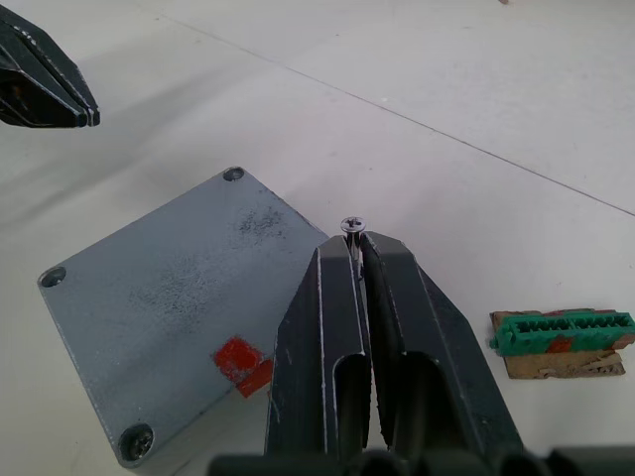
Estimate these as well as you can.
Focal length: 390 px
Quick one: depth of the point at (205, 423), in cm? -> I'd estimate 9.7 centimeters.
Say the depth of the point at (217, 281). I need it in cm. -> It's about 11.8 centimeters away.
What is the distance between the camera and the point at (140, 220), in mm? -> Looks like 137 millimeters.
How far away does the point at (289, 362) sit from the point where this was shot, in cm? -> Approximately 6.2 centimeters.
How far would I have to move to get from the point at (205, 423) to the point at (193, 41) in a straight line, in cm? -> Roughly 37.9 centimeters.
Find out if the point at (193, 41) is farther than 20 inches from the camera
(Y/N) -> N
